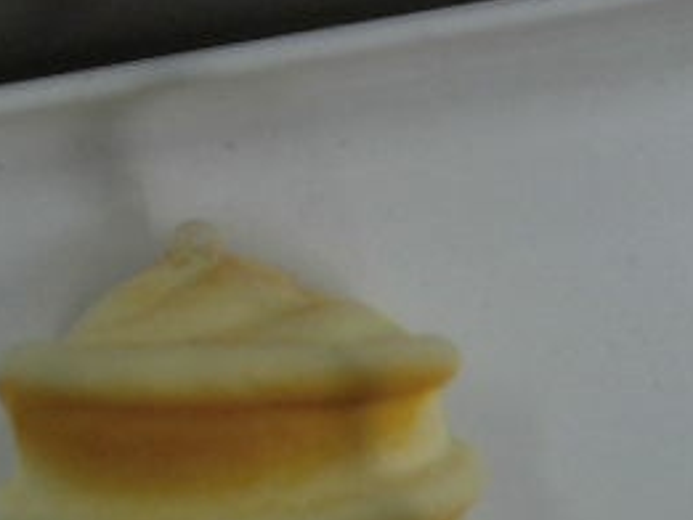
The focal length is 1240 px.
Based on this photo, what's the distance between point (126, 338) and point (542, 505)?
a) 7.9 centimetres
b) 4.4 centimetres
a

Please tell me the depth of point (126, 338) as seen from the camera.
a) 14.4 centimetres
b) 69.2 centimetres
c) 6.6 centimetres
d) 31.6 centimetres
a

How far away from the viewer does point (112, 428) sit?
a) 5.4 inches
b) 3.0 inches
a

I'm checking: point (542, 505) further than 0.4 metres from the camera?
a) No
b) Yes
a

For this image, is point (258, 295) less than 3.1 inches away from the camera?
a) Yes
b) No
b

